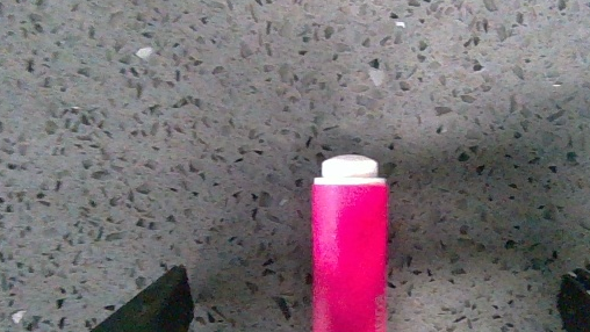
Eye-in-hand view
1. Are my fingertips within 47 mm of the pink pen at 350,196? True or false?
True
